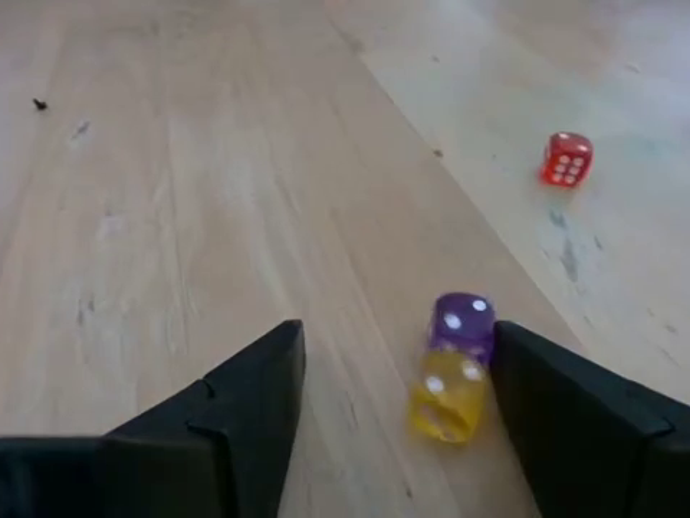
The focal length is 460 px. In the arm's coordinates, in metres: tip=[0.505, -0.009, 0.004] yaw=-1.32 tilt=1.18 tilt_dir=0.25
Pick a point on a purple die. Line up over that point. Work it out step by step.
Purple die: at (466, 311)
Where the gripper would land: (394, 342)
Offset right in the image ~ 0.016 m
Offset up in the image ~ 0.001 m
Image right, in the arm's axes = (cos(yaw), sin(yaw)) = (cos(-1.32), sin(-1.32)) = (0.248, -0.969)
Image up, in the arm's axes = (-sin(yaw), cos(yaw)) = (0.969, 0.248)
Move = offset right * image right + offset up * image up = 0.016 * (0.248, -0.969) + 0.001 * (0.969, 0.248) = (0.005, -0.015) m
Target = tip + move = (0.505, -0.009) + (0.005, -0.015) = (0.510, -0.024) m
Length of the move = sqrt(0.005**2 + (-0.015)**2) = 0.016 m
Lined up to begin with (within 0.02 m)? 0.016 < 0.02, so yes
